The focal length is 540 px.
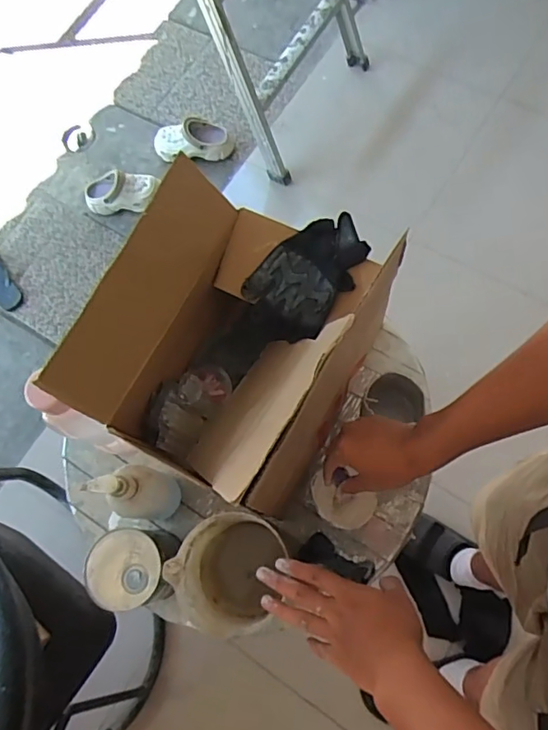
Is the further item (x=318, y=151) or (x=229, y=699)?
(x=318, y=151)

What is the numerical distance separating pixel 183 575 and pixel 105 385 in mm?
249

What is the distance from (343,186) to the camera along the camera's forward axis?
183.1cm

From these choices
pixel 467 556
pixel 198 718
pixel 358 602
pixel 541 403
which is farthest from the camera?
pixel 198 718

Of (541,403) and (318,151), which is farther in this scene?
(318,151)

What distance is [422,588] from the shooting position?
4.347ft

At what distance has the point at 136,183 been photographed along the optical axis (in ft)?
5.734

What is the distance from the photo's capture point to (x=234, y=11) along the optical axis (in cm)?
202.2

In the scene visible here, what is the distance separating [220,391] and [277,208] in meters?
1.138

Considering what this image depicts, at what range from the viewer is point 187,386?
0.800m

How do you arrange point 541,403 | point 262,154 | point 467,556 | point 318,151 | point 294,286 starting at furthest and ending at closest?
point 318,151
point 262,154
point 467,556
point 294,286
point 541,403

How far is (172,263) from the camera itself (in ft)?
2.340

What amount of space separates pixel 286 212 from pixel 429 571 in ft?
3.959

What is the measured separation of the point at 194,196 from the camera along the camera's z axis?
0.716m

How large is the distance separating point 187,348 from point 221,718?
1098 millimetres

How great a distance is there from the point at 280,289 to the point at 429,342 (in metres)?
0.886

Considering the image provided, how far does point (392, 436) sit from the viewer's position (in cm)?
59.6

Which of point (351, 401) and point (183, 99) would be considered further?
point (183, 99)

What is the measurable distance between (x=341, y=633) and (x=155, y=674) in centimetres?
103.8

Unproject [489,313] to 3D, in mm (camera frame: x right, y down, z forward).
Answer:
(600, -143, 1504)

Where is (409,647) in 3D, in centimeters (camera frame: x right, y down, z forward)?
(11.8, 24.6, 47.1)

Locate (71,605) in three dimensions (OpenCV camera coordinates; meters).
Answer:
(-0.390, 0.465, 1.045)

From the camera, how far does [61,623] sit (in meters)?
1.026
